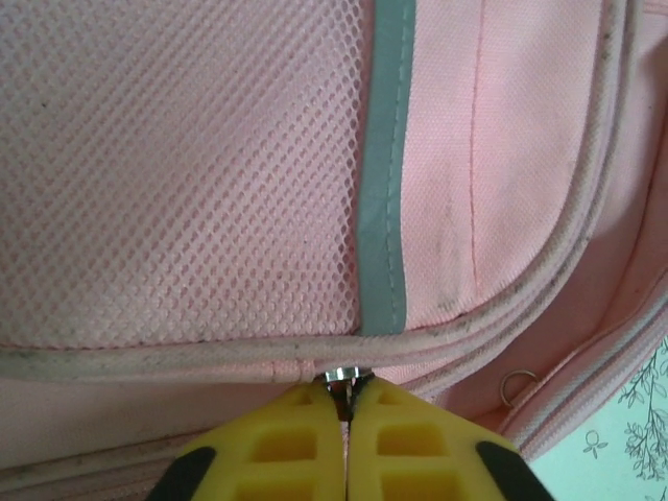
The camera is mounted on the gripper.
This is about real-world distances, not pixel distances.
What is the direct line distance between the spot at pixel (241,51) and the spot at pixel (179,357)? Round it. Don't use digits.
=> six centimetres
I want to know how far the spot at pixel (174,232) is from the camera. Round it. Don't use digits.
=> seven centimetres
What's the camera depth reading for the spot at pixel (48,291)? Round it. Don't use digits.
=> seven centimetres
